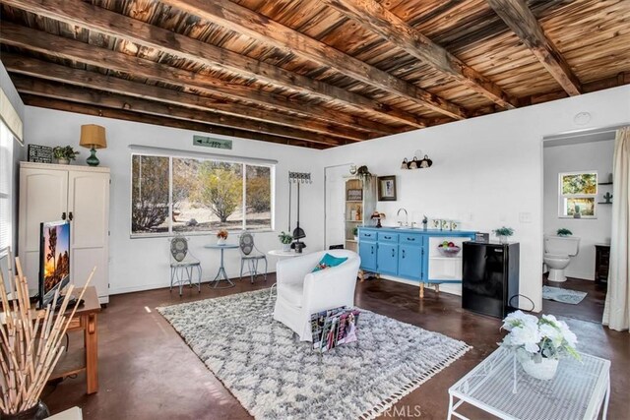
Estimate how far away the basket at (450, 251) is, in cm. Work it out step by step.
Edge pixels: (437, 250), (460, 250)
True span ≈ 33.4 cm
Span in the image = 460 − 437 = 23 px
Focal length ≈ 310 px
Distance = focal length × true span / span in the image = 310 × 33.4 / 23 = 450.2 cm
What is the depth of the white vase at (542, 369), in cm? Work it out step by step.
Edge pixels: (521, 365), (557, 368)
True span ≈ 20.9 cm
Span in the image = √((557 − 521)² + (368 − 365)²) = 36 px
Distance = focal length × true span / span in the image = 310 × 20.9 / 36 = 180.0 cm
